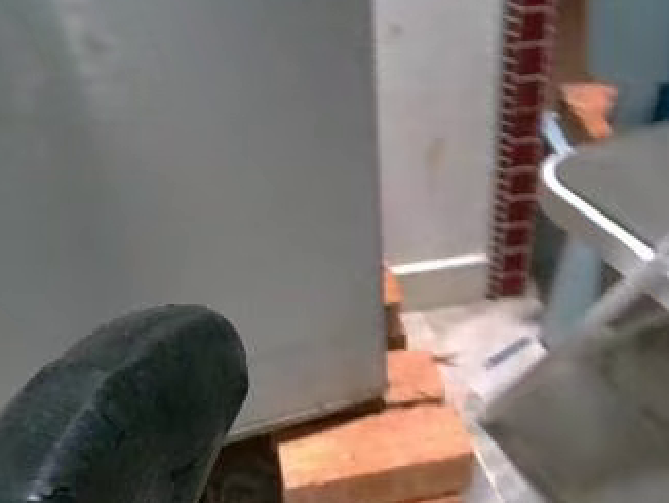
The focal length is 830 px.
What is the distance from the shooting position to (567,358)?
93.8cm

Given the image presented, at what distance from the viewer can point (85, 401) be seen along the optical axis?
72mm

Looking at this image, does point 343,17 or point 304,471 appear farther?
point 304,471

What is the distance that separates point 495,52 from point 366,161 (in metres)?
0.494

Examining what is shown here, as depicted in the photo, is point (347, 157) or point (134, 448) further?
point (347, 157)

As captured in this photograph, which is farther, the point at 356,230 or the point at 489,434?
the point at 489,434

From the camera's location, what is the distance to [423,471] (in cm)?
85.5

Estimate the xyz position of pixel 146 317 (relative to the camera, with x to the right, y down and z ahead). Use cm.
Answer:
(-2.0, 0.7, 9.2)

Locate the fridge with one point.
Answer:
(111,74)

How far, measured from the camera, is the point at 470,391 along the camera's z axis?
119.6 cm

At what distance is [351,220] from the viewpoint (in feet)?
2.568

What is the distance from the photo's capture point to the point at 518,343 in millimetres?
1274

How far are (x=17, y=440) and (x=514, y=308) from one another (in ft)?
4.338

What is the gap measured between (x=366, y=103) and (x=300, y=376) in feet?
0.962

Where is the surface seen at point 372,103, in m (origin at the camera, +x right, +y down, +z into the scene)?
(0.034, -0.128, 0.724)

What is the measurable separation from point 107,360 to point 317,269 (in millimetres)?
719

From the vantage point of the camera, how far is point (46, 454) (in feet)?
0.216

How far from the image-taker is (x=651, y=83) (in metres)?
1.025
